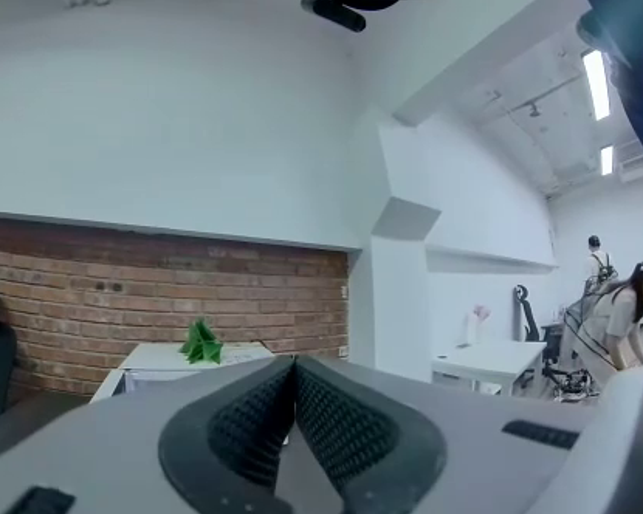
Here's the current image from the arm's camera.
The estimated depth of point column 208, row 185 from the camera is 32.6 in.
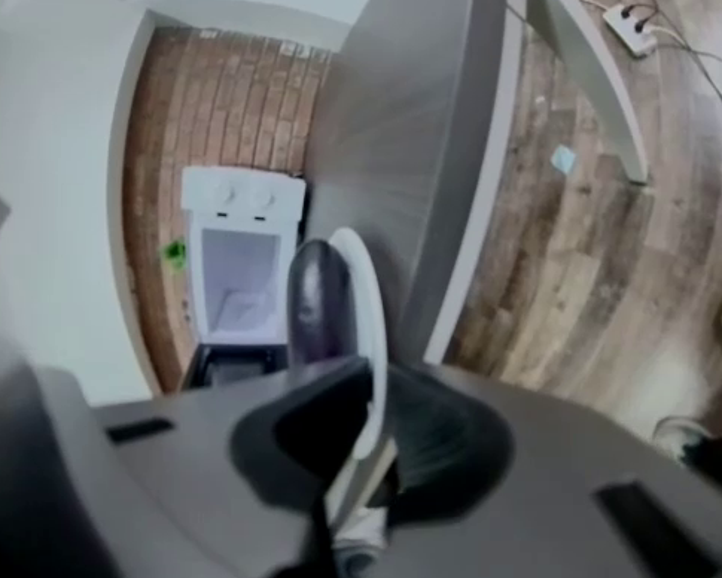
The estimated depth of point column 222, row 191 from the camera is 14.3 in.
